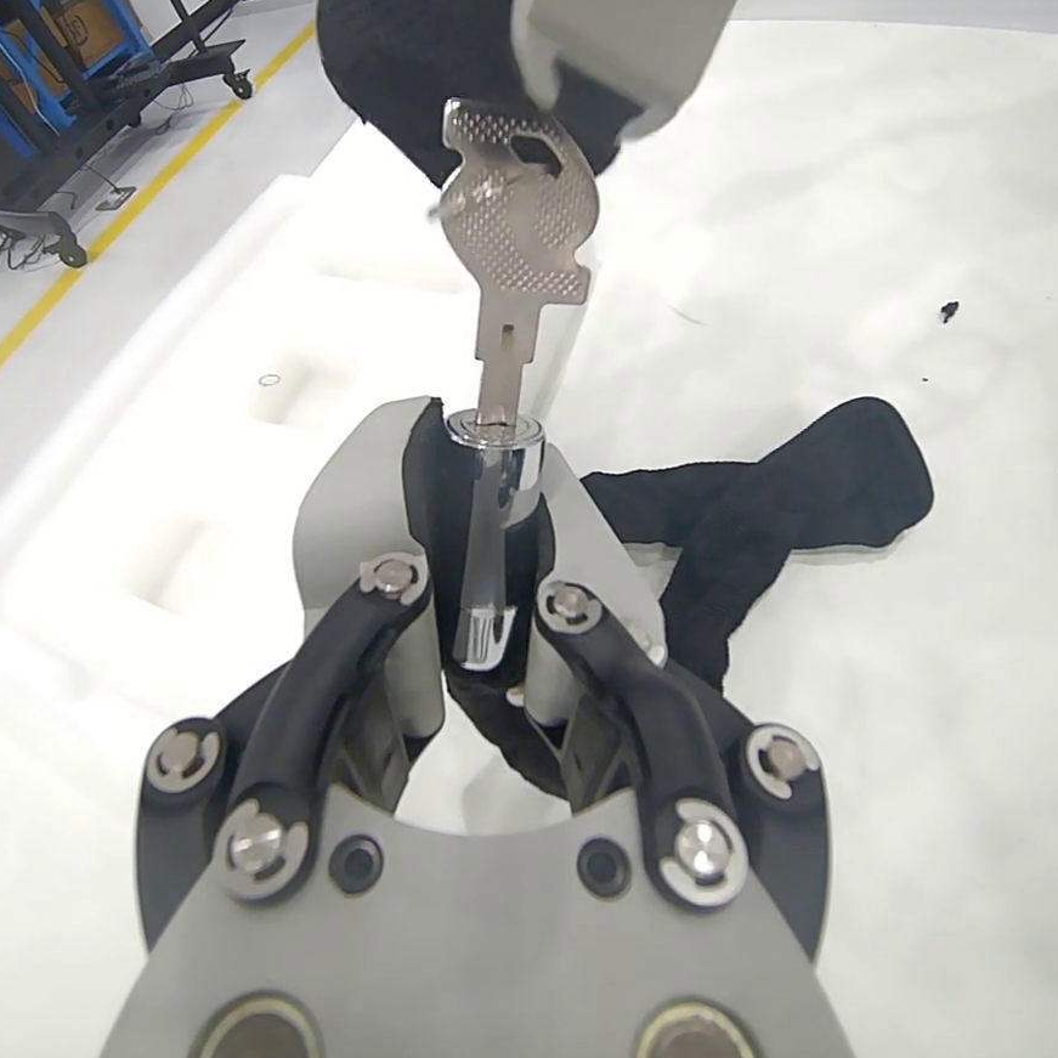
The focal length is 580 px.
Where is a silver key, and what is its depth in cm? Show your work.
Location: (515, 220)
Opposite edges: (506, 425), (524, 117)
Apparent size = √((524 - 506)² + (425 - 117)²) = 309 px
Actual size ≈ 4.8 cm
Depth = focal length × actual size / apparent size = 580 × 4.8 / 309 = 9.0 cm
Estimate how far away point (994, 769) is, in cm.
17.0
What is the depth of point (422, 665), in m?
0.088
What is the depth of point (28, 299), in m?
1.698
